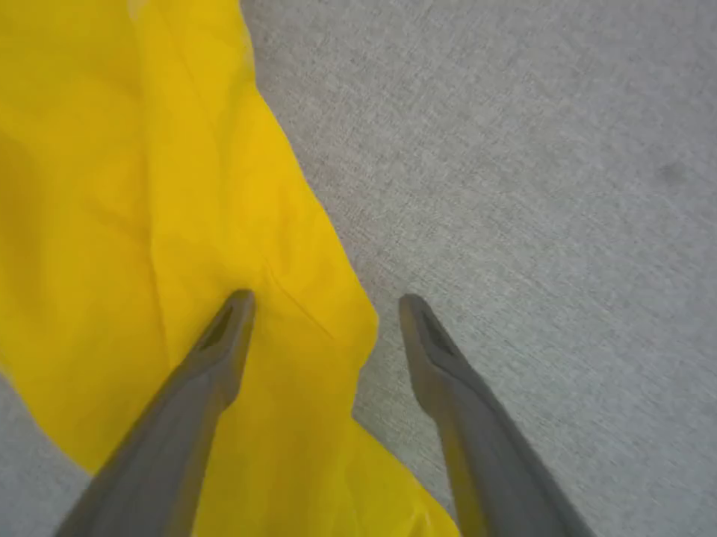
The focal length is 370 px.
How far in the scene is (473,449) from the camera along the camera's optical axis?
68mm

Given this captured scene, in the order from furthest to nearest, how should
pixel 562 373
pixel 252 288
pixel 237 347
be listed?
1. pixel 562 373
2. pixel 252 288
3. pixel 237 347

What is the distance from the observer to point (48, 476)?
0.109 meters

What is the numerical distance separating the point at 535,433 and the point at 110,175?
0.519 feet

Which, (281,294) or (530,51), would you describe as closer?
(281,294)

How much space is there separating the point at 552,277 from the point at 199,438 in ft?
0.389

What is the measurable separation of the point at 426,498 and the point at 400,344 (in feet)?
0.170

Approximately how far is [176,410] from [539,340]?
0.114 m

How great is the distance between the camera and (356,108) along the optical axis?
0.398 ft

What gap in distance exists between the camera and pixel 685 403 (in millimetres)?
140

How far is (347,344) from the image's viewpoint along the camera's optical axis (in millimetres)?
116

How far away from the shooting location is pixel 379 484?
4.72 inches

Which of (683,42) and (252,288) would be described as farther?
(683,42)

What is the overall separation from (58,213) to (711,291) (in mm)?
220

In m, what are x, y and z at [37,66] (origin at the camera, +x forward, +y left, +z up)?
(0.097, 0.097, 0.062)

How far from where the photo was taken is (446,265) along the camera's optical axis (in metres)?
0.125

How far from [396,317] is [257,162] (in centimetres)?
6.5

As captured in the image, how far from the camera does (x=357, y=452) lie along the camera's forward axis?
0.119m

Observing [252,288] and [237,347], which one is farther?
[252,288]

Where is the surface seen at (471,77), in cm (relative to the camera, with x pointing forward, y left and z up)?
(12.9, -3.8, 6.5)

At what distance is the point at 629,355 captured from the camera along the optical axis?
0.447 feet

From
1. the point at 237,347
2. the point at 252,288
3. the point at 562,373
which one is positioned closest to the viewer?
the point at 237,347

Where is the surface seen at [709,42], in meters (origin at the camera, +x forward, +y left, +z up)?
(0.150, -0.136, 0.088)
